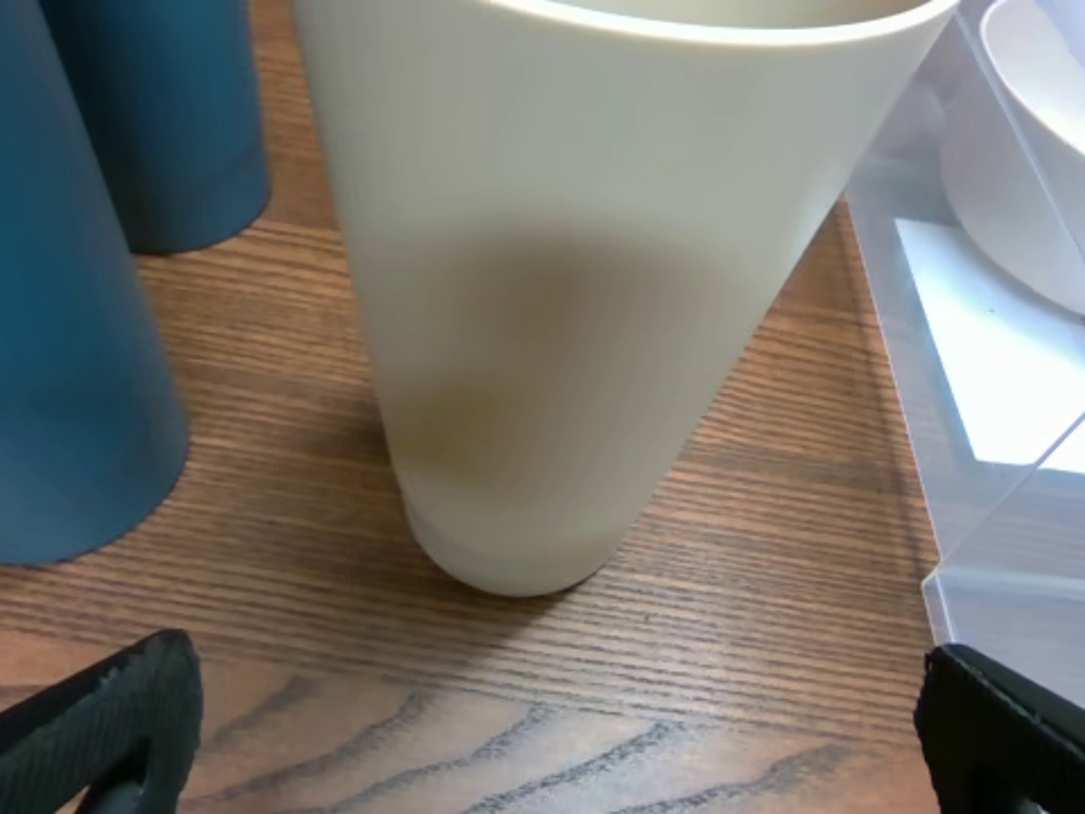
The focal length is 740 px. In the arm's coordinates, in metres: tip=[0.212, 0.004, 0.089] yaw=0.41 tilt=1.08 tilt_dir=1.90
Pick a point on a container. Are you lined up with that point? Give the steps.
Container: at (1068, 184)
Going straight down, the gripper lands at: (499, 792)
Offset right in the image ~ 0.120 m
Offset up in the image ~ 0.117 m
Image right, in the arm's axes = (cos(yaw), sin(yaw)) = (cos(0.41), sin(0.41)) = (0.917, 0.399)
Image up, in the arm's axes = (-sin(yaw), cos(yaw)) = (-0.399, 0.917)
Move = offset right * image right + offset up * image up = 0.120 * (0.917, 0.399) + 0.117 * (-0.399, 0.917) = (0.063, 0.155) m
Goal = tip + move = (0.212, 0.004) + (0.063, 0.155) = (0.275, 0.159) m
Length of the move = sqrt(0.063**2 + 0.155**2) = 0.167 m
Lined up (within 0.02 m)? 0.167 >= 0.02, so no
